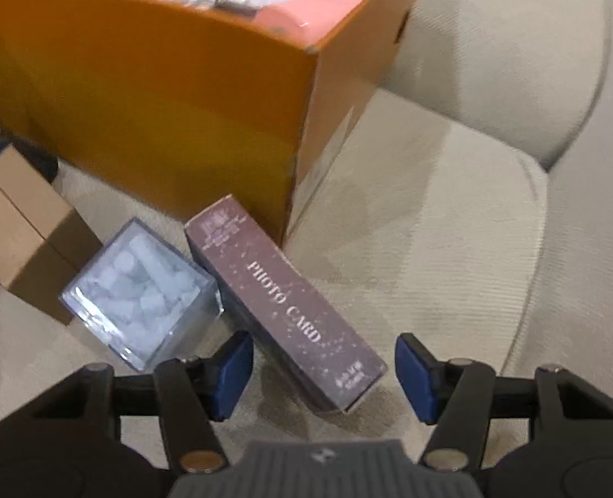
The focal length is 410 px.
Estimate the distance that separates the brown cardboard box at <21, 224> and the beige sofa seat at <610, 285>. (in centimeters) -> 26.5 cm
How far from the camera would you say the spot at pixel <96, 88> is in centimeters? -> 13.2 cm
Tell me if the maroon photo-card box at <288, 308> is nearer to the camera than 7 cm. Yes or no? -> no
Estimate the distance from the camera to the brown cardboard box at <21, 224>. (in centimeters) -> 12.6 cm
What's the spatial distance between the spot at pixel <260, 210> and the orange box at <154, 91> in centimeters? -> 6.3 cm
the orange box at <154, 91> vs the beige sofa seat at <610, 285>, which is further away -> the beige sofa seat
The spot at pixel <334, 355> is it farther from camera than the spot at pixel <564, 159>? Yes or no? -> no
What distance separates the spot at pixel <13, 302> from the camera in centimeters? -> 16.8 cm
